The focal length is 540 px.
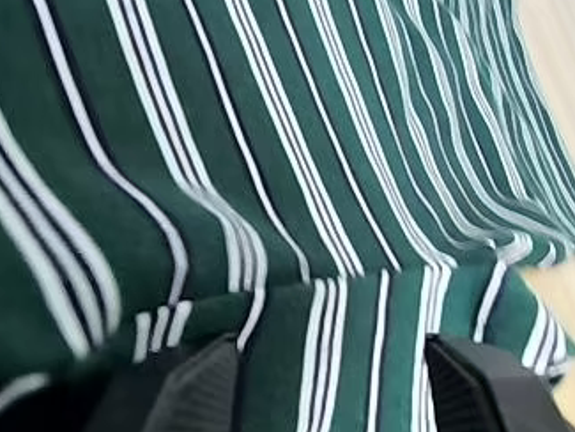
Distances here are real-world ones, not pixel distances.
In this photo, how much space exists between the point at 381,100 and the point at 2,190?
0.530ft

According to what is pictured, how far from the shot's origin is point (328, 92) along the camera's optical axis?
198mm

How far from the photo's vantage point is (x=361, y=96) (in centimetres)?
21.6

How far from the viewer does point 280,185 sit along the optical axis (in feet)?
0.51

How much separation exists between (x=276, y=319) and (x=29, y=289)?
0.05 meters

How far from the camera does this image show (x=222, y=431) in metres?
0.09

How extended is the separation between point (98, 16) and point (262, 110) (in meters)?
0.05

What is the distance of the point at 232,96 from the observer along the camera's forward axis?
158 mm

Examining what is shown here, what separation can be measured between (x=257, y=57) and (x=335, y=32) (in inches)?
2.21

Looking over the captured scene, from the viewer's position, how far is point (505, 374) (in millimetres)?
72

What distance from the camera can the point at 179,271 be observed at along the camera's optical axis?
4.26 inches

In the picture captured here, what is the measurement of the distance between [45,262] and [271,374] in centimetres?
5.1

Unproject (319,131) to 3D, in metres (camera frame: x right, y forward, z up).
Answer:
(0.010, 0.183, 0.027)

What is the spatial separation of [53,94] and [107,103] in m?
0.01

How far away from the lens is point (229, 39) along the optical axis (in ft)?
0.55

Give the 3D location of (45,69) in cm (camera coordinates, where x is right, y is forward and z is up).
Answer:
(-5.0, 11.7, 3.0)

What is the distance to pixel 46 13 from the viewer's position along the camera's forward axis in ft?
0.40

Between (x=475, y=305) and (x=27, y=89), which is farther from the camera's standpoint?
(x=475, y=305)

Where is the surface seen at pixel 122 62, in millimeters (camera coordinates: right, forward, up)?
(-39, 133, 35)
